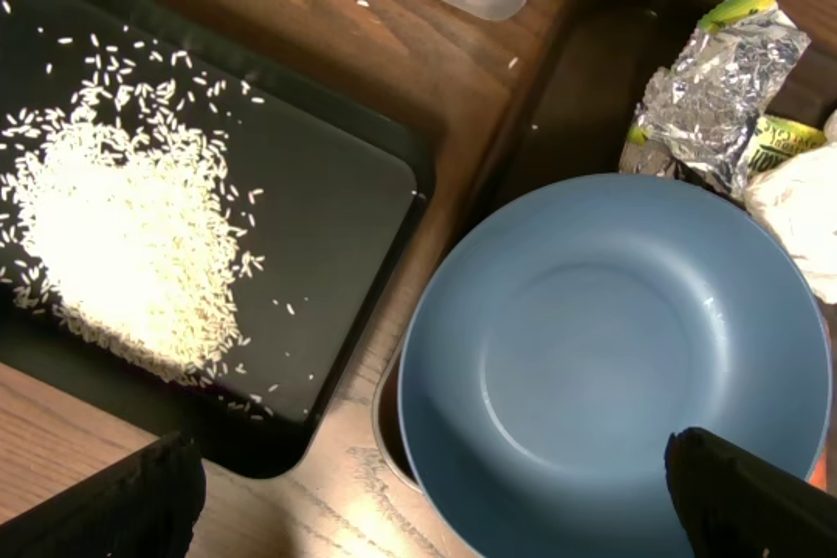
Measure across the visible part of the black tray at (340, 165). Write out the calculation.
Real size: about 20.7 cm
Edges: (56, 385), (225, 40)
Size in pixels = sqrt((225 - 56)^2 + (385 - 40)^2) = 384 px
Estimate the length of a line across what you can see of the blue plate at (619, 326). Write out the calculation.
Real size: about 19.7 cm
Edges: (402, 366), (830, 366)
Size in pixels = 830 - 402 = 428 px
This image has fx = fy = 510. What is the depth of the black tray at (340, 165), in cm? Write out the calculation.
Distance from the camera = focal length * real size / size in pixels = 510 * 20.7 / 384 = 27.5 cm
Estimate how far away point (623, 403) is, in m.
0.280
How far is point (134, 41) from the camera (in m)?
0.267
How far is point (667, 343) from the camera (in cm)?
27.8
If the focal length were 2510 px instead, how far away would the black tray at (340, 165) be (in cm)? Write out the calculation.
Distance from the camera = focal length * real size / size in pixels = 2510 * 20.7 / 384 = 135.3 cm
